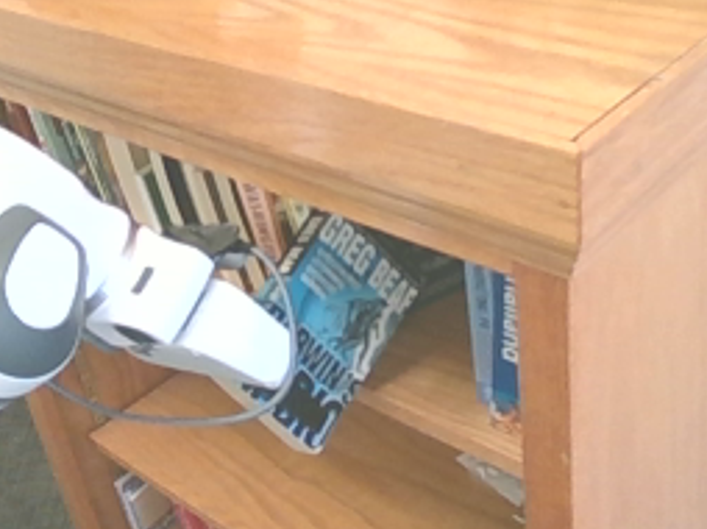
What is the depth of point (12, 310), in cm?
61.5
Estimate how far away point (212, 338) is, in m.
0.698
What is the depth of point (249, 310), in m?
0.709
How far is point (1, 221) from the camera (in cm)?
64.7
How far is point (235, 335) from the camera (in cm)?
70.3
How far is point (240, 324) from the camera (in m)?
0.705
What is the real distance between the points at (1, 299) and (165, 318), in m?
0.112
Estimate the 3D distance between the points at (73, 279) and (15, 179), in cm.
7.6
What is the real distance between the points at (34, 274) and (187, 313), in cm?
10.4
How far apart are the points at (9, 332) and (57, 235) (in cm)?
7.5
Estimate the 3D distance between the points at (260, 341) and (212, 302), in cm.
4.0
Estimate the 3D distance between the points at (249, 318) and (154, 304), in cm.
6.1
